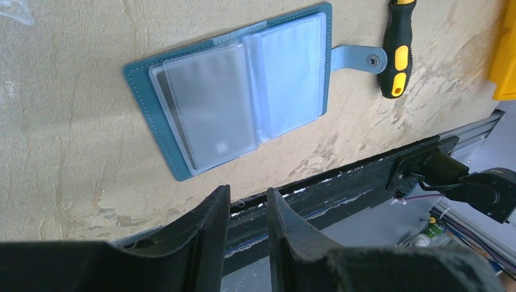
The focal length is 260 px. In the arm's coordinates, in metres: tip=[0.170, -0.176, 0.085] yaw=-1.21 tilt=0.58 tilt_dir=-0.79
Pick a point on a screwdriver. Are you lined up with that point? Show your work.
Screwdriver: pixel (395, 76)
Going straight down, the gripper lands at: (203, 133)
Gap right in the picture ≈ 0.199 m
Gap up in the picture ≈ 0.016 m
Picture right, in the arm's axes = (cos(yaw), sin(yaw)) = (cos(-1.21), sin(-1.21)) = (0.353, -0.936)
Picture up, in the arm's axes = (-sin(yaw), cos(yaw)) = (0.936, 0.353)
Move = gap right × picture right + gap up × picture up = 0.199 × (0.353, -0.936) + 0.016 × (0.936, 0.353) = (0.085, -0.181) m
New position = tip + move = (0.170, -0.176) + (0.085, -0.181) = (0.255, -0.357) m
Length of the move = √(0.085² + (-0.181)²) = 0.200 m
Lined up (within 0.02 m)? 0.200 ≥ 0.02, so no
